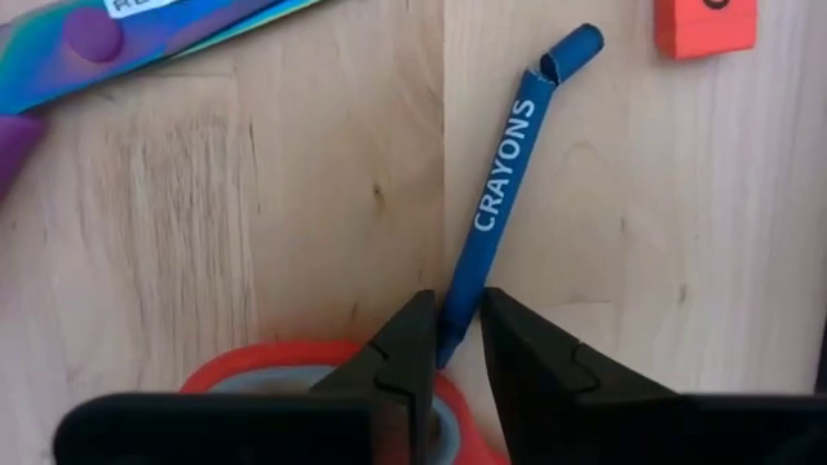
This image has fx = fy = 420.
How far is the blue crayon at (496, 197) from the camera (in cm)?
8.6
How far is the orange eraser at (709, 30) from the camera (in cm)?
9.1
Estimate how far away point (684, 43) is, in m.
0.086
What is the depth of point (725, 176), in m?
0.096
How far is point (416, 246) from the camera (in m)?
0.091
